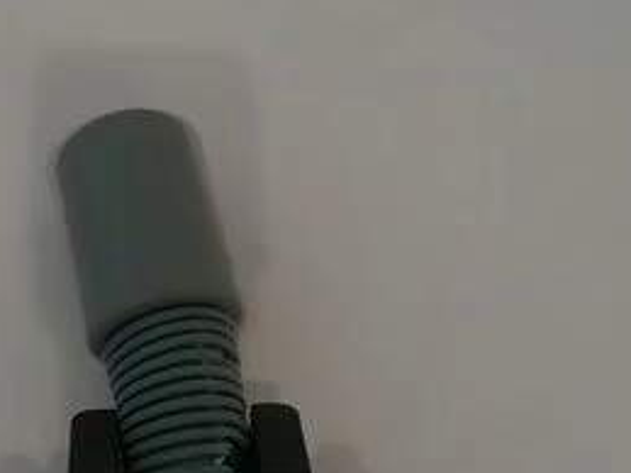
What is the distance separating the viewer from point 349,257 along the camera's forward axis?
0.20 m

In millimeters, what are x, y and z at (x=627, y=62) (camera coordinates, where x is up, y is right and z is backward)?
(39, 69, -240)

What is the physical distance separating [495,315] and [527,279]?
0.039 ft

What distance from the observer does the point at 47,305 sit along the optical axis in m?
0.18

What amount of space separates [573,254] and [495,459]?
0.05 metres

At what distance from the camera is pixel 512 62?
234mm

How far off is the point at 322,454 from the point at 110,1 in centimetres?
11.5

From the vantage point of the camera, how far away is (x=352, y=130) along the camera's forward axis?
21.6 centimetres

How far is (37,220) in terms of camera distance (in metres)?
0.19

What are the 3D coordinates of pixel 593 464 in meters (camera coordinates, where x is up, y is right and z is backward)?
(-0.043, 0.051, -0.186)

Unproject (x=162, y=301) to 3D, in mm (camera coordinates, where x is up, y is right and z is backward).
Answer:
(-12, -27, -170)

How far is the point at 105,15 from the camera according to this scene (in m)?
0.22

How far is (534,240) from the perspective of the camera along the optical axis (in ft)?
0.69

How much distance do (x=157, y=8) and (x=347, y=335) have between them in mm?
90

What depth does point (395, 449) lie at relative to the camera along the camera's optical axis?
0.18 m

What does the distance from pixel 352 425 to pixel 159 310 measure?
42 mm

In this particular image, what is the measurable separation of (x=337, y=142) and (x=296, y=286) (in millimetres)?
37

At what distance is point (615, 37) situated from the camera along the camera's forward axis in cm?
24.3
